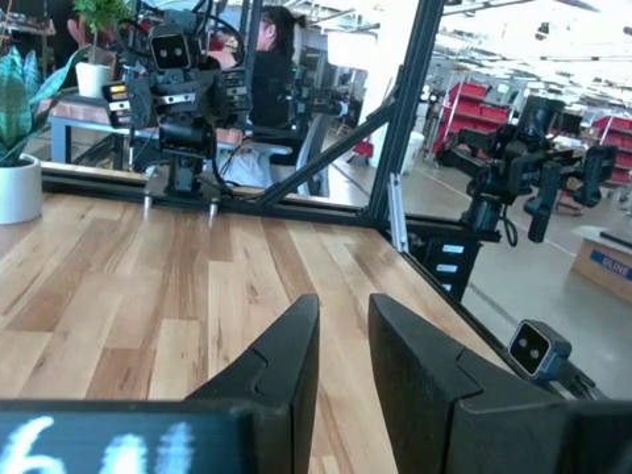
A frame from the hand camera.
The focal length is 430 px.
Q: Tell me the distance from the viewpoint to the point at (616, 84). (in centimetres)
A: Somewhere near 386.9 centimetres.
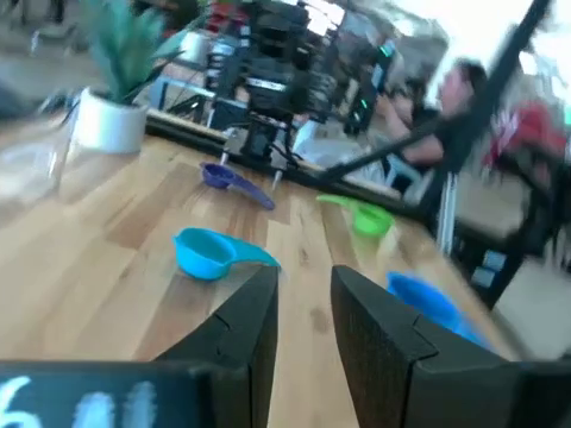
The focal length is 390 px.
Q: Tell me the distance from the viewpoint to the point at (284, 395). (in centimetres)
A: Somewhere near 28.9 centimetres.
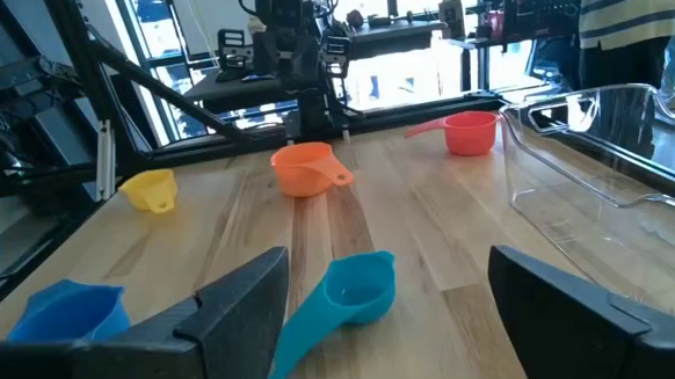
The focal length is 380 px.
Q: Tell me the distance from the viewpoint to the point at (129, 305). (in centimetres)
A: Somewhere near 37.5 centimetres.
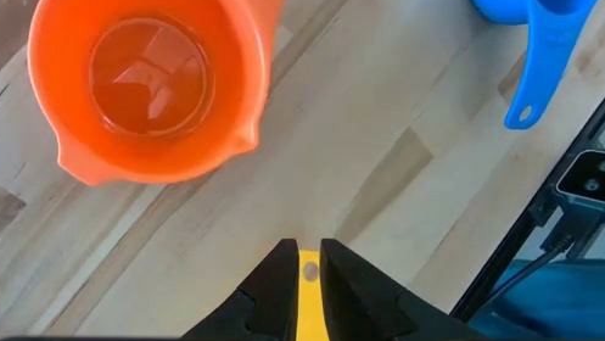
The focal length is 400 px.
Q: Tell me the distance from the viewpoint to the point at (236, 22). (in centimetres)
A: Somewhere near 15.8 centimetres.
